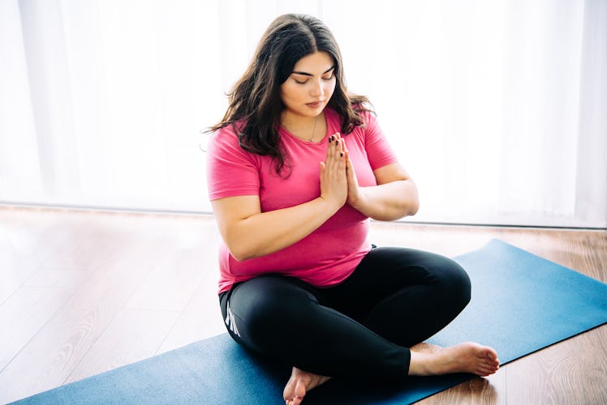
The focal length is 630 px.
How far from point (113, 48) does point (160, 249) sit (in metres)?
1.04

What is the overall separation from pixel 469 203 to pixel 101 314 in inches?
66.1

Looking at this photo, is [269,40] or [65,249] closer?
[269,40]

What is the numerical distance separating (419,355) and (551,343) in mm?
469

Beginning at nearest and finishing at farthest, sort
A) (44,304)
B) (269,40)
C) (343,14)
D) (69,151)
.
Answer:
1. (269,40)
2. (44,304)
3. (343,14)
4. (69,151)

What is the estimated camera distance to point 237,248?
1730 mm

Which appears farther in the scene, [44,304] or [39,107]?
[39,107]

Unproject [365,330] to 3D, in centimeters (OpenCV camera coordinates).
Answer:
(17, 34, 169)

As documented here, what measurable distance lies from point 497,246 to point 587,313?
0.59 meters

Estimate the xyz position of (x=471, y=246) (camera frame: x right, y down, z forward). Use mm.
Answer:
(722, 190, 2695)

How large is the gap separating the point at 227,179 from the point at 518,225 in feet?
5.44

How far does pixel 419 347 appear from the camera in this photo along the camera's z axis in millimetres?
1885

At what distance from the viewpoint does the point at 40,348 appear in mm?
2029

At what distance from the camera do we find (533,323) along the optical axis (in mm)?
2047

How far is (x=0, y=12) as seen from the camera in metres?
3.13

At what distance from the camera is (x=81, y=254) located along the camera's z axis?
274 cm

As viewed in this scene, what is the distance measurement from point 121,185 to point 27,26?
897mm

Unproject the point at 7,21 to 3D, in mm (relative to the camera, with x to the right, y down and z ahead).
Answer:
(-1476, -905, 3139)

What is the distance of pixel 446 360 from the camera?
177 cm

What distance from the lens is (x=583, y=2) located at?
254cm

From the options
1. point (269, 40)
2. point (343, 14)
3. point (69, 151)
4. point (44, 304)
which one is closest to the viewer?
point (269, 40)

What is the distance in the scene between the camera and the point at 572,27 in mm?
2588

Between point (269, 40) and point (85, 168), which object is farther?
point (85, 168)
